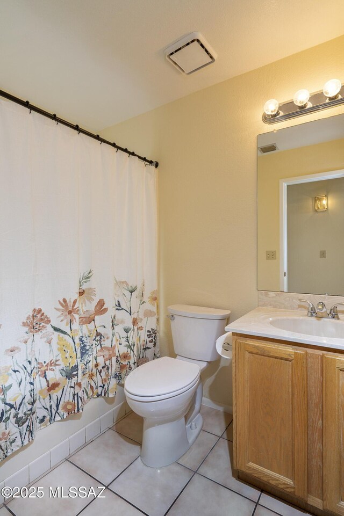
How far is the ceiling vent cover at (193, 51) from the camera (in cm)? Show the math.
Opposite edges: (169, 62), (205, 41)
True span: about 25.4 cm
Apparent span = sqrt((205 - 169)^2 + (62 - 41)^2) = 42 px
Focal length: about 260 px
Depth = focal length * true span / apparent span = 260 * 25.4 / 42 = 157.2 cm
